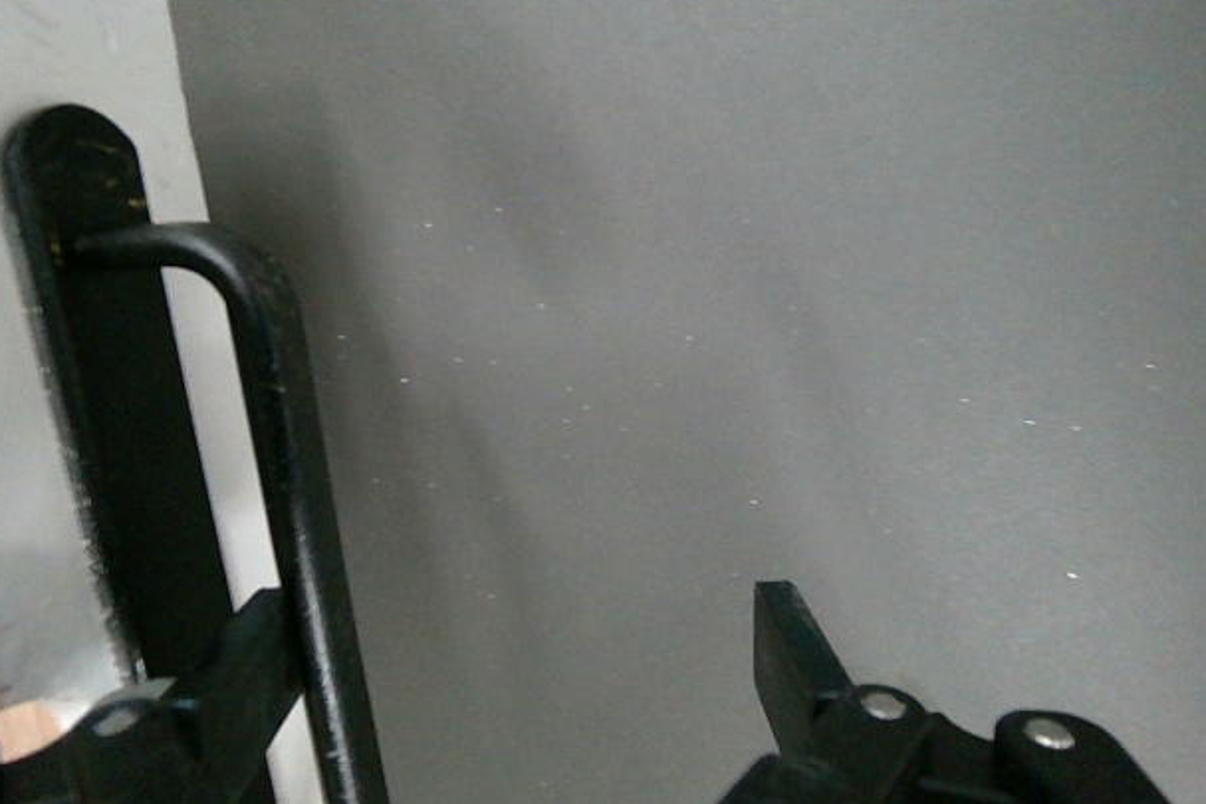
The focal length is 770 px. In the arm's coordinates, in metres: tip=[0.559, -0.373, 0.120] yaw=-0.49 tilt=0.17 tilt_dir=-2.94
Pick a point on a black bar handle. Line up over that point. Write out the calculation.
Black bar handle: at (288, 515)
Going straight down, the gripper lands at: (599, 440)
Error right in the image ≈ -0.035 m
Error up in the image ≈ 0.039 m (measured parallel to the ground, though from here the point appears below the landing spot)
Image right, in the arm's axes = (cos(yaw), sin(yaw)) = (cos(-0.49), sin(-0.49)) = (0.882, -0.471)
Image up, in the arm's axes = (-sin(yaw), cos(yaw)) = (0.471, 0.882)
Move = error right × image right + error up × image up = -0.035 × (0.882, -0.471) + 0.039 × (0.471, 0.882) = (-0.013, 0.051) m
New position = tip + move = (0.559, -0.373) + (-0.013, 0.051) = (0.546, -0.322) m
Distance to move = √((-0.013)² + 0.051²) = 0.053 m
Lined up already (within 0.02 m)? 0.053 ≥ 0.02, so no
